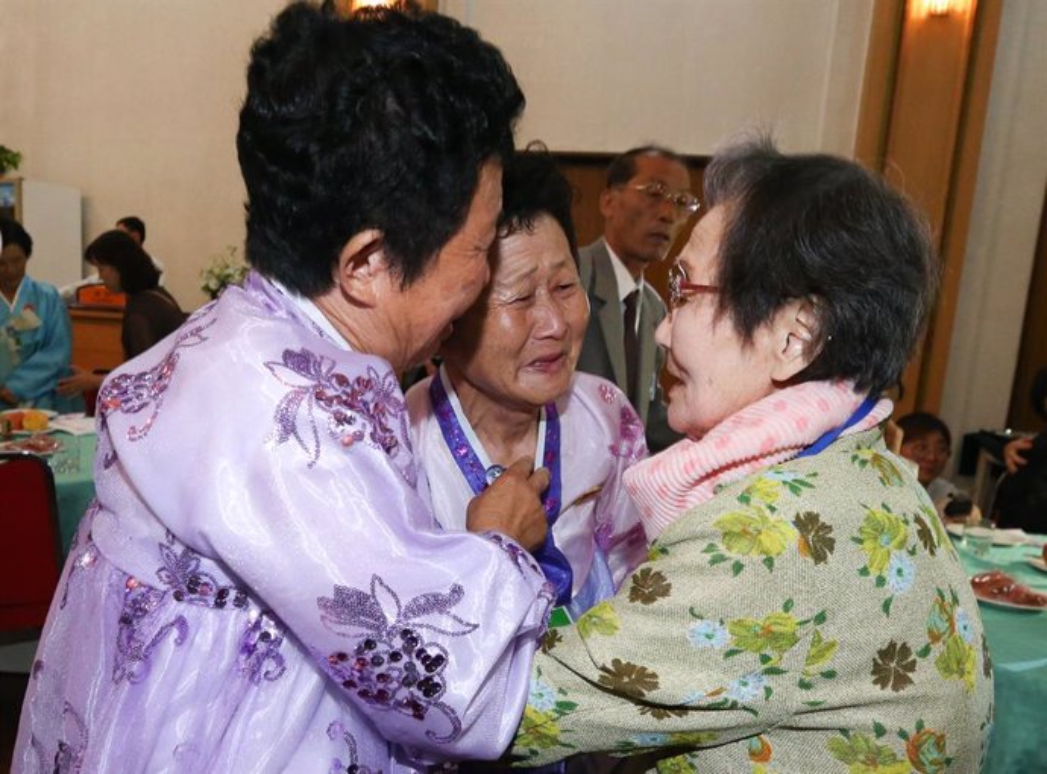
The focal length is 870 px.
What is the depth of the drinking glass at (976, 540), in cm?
318.3
